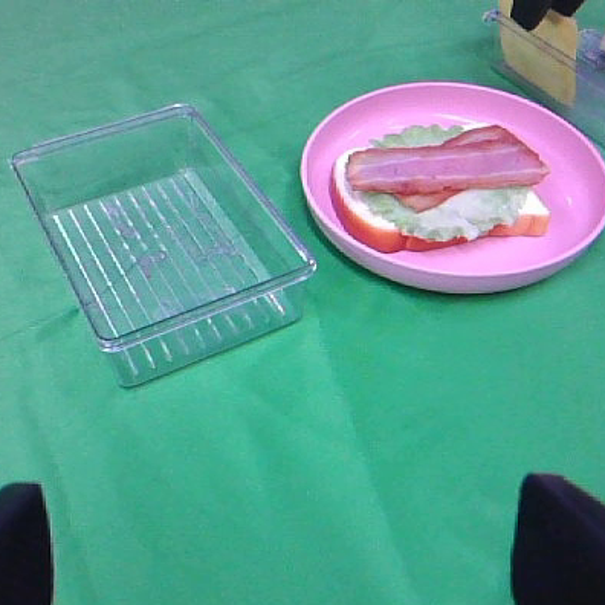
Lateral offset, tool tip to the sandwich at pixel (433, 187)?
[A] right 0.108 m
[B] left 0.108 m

[A]

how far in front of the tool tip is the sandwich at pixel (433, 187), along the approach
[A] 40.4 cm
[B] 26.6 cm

[A]

